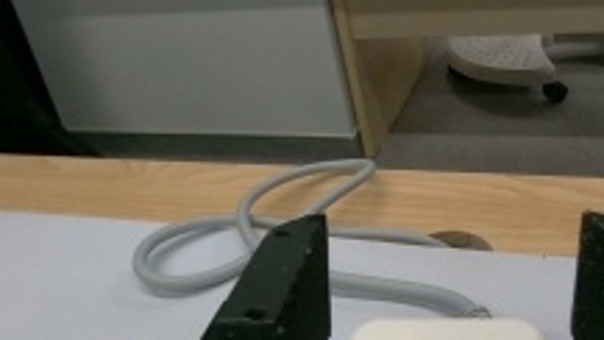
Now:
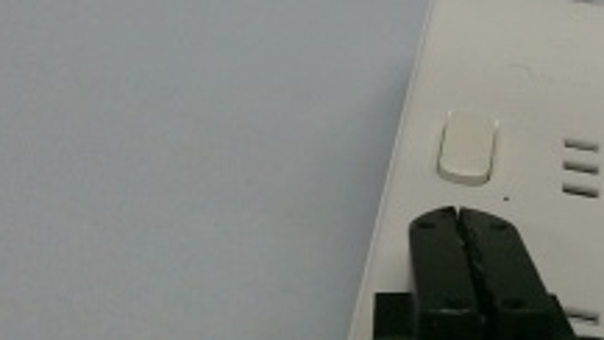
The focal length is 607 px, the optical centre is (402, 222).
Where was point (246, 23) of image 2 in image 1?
out of view
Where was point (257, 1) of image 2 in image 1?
hidden
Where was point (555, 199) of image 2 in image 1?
out of view
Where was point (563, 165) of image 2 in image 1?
out of view
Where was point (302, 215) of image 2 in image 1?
out of view
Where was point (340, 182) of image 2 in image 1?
out of view
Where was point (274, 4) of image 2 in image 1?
hidden
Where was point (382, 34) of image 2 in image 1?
out of view
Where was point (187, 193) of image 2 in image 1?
out of view
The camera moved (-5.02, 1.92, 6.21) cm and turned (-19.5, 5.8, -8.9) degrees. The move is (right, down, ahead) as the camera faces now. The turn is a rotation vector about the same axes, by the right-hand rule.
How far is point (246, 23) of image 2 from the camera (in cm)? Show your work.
In image 1: out of view, so can't triangulate
Depth ≈ 19.3 cm
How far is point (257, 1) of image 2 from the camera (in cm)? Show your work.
In image 1: hidden, so can't triangulate
Depth ≈ 20.0 cm
